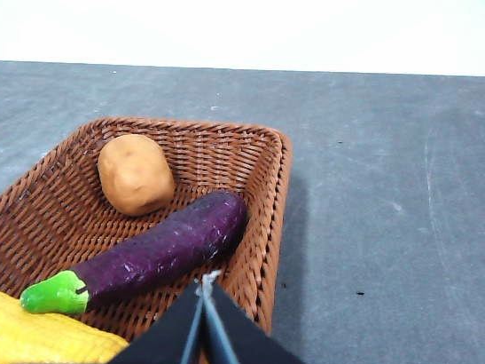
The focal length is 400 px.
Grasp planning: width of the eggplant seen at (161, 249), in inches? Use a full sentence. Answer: Edge to edge, the eggplant seen at (161, 249) spans 1.3 in.
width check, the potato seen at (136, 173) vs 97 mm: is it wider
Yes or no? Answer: No
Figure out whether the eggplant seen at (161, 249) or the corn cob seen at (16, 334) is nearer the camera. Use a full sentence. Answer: Measured from the camera, the closer of the corn cob seen at (16, 334) and the eggplant seen at (161, 249) is the corn cob.
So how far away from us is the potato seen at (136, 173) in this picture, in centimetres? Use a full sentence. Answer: The estimated depth of the potato seen at (136, 173) from the camera is 29.9 cm.
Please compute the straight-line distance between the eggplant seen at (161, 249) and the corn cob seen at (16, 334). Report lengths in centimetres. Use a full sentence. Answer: From the eggplant seen at (161, 249) to the corn cob seen at (16, 334) it is 9.0 cm.
